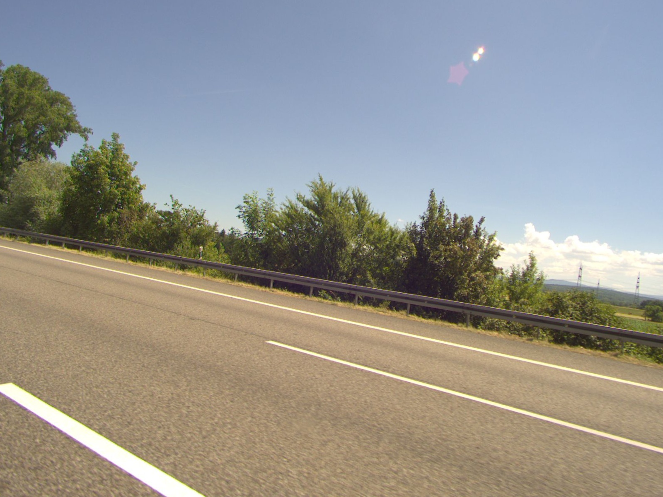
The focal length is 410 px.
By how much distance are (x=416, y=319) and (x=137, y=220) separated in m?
22.6

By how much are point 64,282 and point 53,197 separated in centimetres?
2769

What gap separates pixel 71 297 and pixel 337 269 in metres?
11.0

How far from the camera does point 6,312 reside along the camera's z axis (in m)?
6.71

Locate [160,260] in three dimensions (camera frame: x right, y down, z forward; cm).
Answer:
(-828, 59, 2011)

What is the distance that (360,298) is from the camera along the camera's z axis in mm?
17725

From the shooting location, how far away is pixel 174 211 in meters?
24.9

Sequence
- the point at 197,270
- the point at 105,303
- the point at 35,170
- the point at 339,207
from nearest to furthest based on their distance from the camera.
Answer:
the point at 105,303 → the point at 339,207 → the point at 197,270 → the point at 35,170

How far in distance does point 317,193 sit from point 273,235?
292 cm

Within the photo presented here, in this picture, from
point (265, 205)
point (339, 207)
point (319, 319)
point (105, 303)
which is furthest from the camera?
point (265, 205)

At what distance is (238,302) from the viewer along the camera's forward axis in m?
11.8

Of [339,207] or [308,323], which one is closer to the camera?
[308,323]

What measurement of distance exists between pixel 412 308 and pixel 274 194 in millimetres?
9587

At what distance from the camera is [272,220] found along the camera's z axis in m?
19.5

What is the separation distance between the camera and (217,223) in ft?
81.6

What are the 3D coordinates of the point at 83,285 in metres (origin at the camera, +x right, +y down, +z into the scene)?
(-6.75, 0.97, 11.31)

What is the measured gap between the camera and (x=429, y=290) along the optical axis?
15973 millimetres

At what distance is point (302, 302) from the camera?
13.9 meters

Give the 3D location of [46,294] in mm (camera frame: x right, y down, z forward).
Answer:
(-6179, 967, 9006)

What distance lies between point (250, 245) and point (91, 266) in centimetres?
690

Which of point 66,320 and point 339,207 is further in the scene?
point 339,207

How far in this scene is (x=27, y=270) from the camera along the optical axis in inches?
515

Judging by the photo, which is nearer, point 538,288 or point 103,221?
point 538,288
